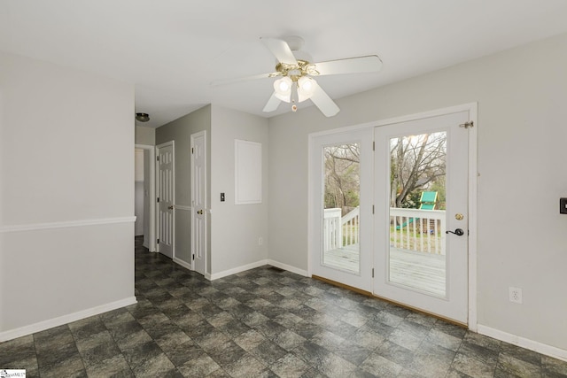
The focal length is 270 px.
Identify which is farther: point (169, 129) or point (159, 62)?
point (169, 129)

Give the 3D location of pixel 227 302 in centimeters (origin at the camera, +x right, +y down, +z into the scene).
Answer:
(-64, 129, 303)

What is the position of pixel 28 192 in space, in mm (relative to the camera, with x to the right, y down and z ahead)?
(-2268, 32, 2377)

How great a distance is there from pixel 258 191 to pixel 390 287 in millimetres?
2337

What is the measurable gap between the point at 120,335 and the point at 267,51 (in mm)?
2790

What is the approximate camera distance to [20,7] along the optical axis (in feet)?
5.66

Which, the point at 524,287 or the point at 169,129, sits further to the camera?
the point at 169,129

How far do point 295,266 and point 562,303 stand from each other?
2798 mm

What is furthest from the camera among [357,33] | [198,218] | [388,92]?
[198,218]

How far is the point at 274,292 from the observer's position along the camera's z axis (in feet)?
10.8

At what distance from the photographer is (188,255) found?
428 centimetres

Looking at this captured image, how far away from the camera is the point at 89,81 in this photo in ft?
8.83

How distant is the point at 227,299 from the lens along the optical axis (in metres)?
3.10

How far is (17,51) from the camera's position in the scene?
2.29 m

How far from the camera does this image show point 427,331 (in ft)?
7.89

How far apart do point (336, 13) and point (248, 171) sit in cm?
270

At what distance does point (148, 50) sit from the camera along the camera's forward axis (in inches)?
89.8

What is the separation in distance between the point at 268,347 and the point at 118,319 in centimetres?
157

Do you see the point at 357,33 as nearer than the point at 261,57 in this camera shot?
Yes

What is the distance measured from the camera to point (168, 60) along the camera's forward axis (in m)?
2.46

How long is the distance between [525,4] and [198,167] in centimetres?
374

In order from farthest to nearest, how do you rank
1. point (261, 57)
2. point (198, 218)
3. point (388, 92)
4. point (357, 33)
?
point (198, 218), point (388, 92), point (261, 57), point (357, 33)

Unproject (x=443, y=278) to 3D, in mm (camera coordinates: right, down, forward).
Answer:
(1583, 886, 2643)
